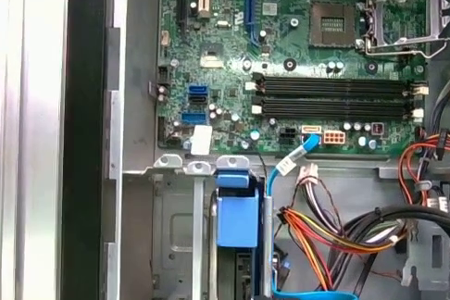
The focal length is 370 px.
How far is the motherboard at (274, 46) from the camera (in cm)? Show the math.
Physical span ≈ 23.0 cm
Edge pixels: (159, 45), (416, 49)
Span in the image = √((416 − 159)² + (49 − 45)²) = 257 px
Distance = focal length × physical span ÷ span in the image = 370 × 23.0 ÷ 257 = 33.1 cm
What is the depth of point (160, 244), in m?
0.344
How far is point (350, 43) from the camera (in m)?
0.330
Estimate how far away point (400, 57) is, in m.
0.327
